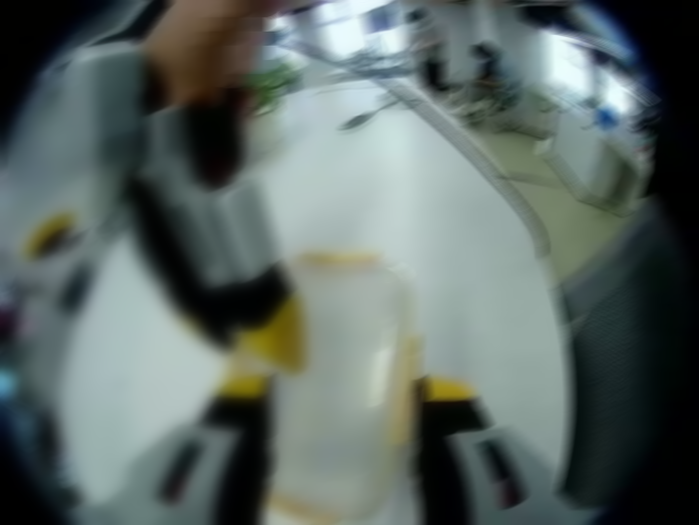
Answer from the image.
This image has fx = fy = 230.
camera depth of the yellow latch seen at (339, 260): 181 millimetres
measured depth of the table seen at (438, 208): 281 millimetres
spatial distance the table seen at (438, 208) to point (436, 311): 149 millimetres
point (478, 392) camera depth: 151 millimetres
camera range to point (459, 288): 211 millimetres
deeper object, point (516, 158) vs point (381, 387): point (516, 158)
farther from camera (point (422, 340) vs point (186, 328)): point (186, 328)
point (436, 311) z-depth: 203 millimetres
